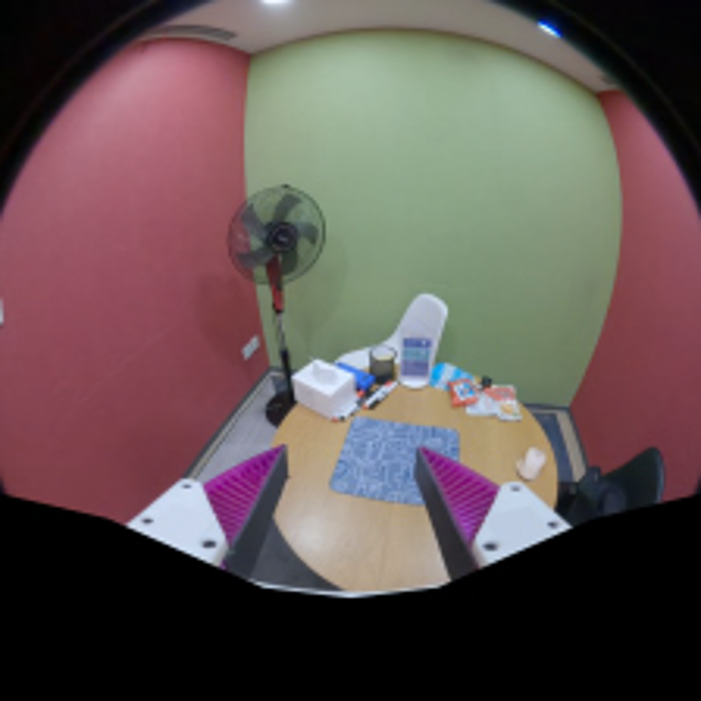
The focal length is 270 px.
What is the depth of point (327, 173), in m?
1.290
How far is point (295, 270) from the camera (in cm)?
124.2
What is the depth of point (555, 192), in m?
0.971
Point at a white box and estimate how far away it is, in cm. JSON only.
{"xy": [323, 389], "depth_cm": 73.3}
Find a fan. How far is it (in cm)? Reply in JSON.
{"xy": [276, 236], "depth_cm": 103.0}
